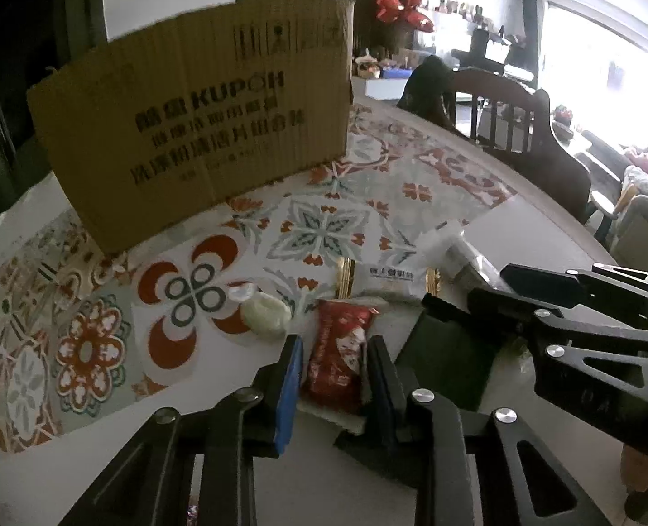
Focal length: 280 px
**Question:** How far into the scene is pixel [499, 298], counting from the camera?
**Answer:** 112 millimetres

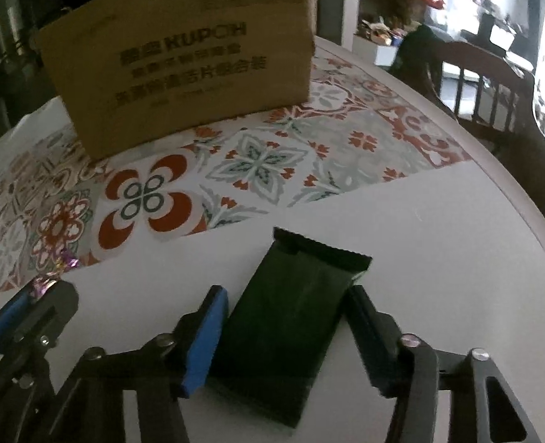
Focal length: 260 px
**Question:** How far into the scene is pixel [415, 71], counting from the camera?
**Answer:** 376 millimetres

